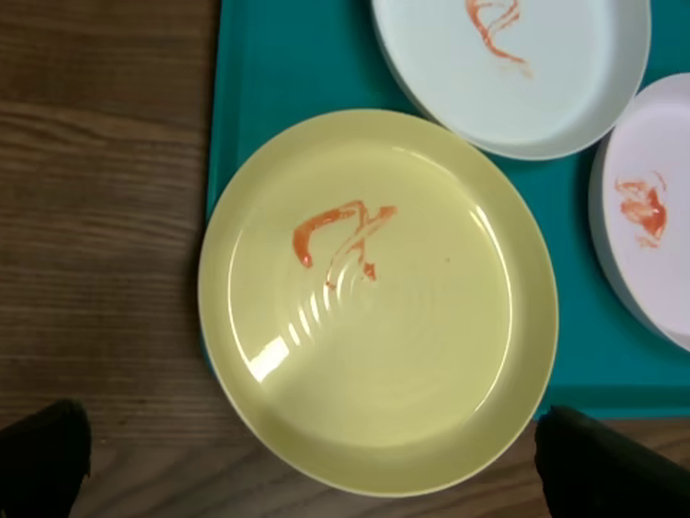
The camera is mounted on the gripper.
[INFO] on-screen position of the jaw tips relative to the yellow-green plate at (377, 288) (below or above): below
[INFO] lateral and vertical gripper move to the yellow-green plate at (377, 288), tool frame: 33 mm to the right, 47 mm down
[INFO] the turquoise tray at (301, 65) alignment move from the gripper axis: 6 mm to the left, 56 mm up
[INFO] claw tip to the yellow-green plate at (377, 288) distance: 150 mm
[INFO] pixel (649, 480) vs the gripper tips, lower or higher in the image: lower
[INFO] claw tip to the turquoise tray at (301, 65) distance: 214 mm
